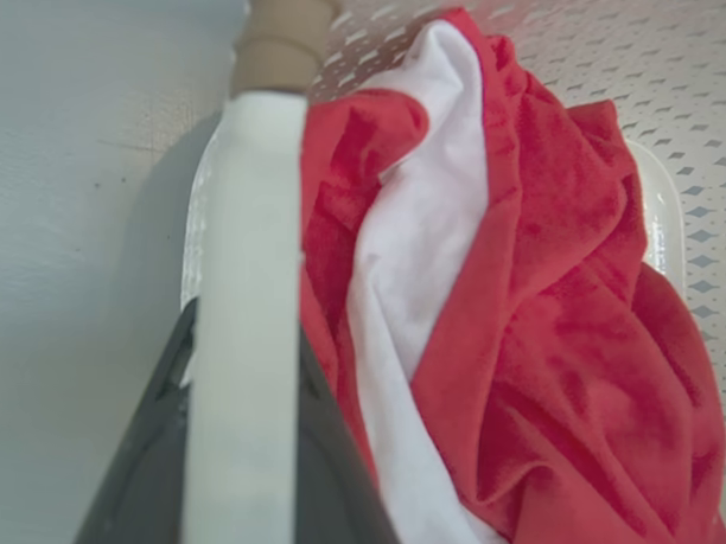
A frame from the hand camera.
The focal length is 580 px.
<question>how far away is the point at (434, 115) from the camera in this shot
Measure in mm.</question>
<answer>151 millimetres, roughly.</answer>
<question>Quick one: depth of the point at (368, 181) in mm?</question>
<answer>Roughly 145 millimetres.</answer>
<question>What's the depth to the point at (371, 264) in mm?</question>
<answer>Maybe 143 millimetres.</answer>
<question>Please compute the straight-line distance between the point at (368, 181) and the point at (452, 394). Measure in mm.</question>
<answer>Roughly 58 millimetres.</answer>
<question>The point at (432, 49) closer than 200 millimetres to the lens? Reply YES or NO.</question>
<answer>YES.</answer>
